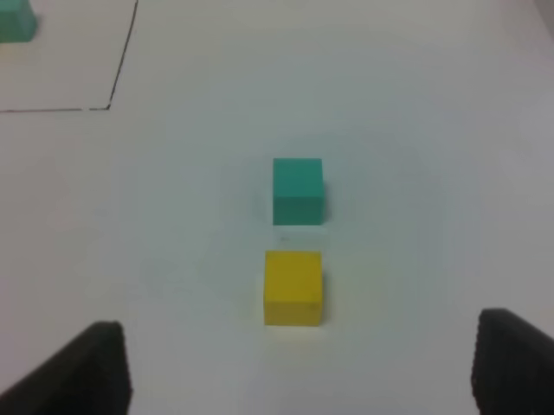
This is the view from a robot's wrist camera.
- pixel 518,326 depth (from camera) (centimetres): 10.7
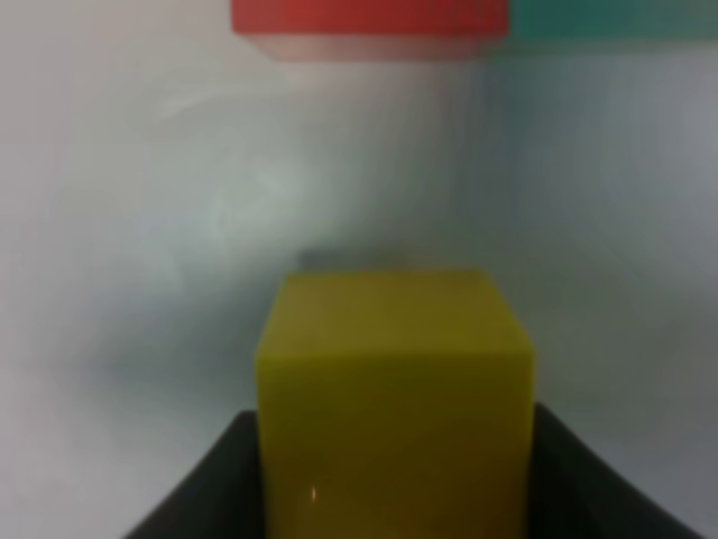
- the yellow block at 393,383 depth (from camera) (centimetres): 9.6
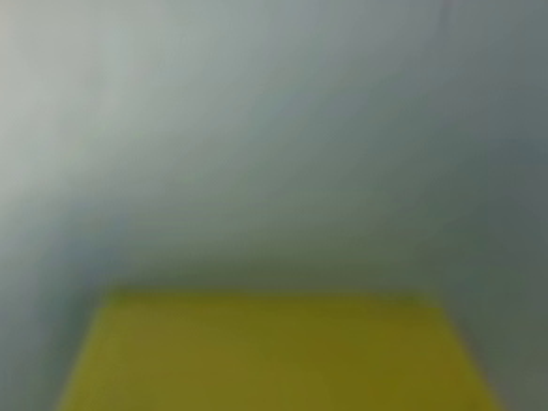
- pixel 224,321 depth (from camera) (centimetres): 12.5
